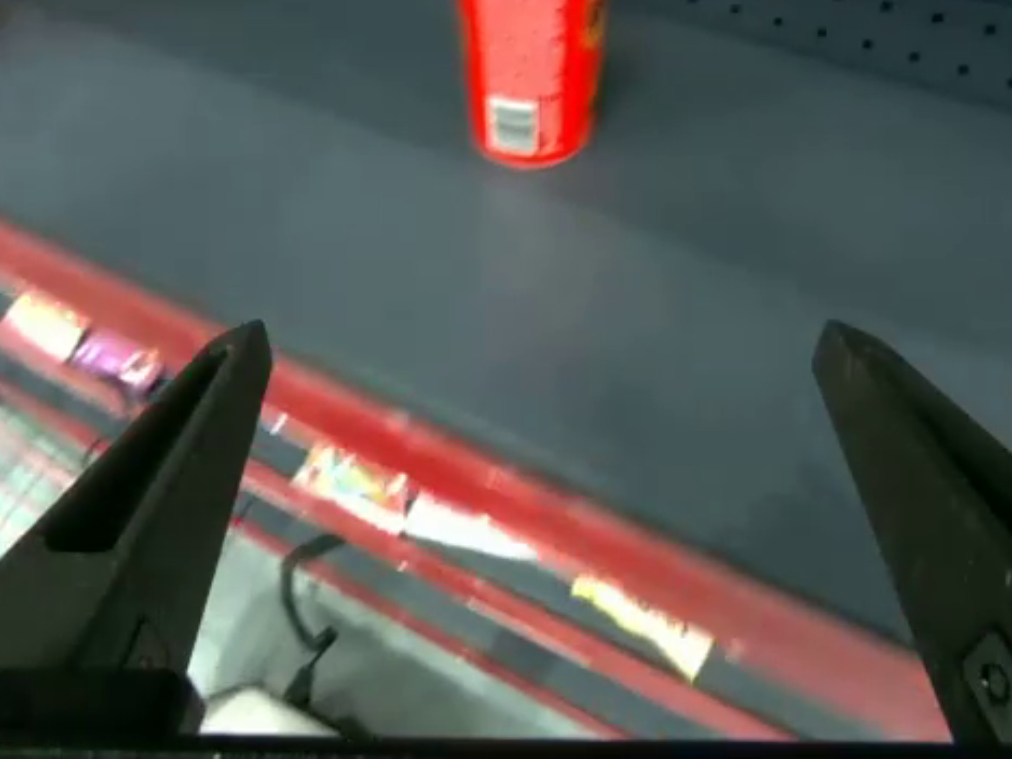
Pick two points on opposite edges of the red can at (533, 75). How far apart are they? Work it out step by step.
Physical size ≈ 6.1 cm
Edges: (469, 75), (598, 75)
Apparent size = 598 - 469 = 129 px
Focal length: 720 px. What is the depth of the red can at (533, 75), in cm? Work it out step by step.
Depth = focal length × physical size / apparent size = 720 × 6.1 / 129 = 34.0 cm
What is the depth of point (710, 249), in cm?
34.6
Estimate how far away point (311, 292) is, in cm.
34.5
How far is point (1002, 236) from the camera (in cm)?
34.0
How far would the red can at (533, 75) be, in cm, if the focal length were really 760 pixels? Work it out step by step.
Depth = focal length × physical size / apparent size = 760 × 6.1 / 129 = 35.9 cm
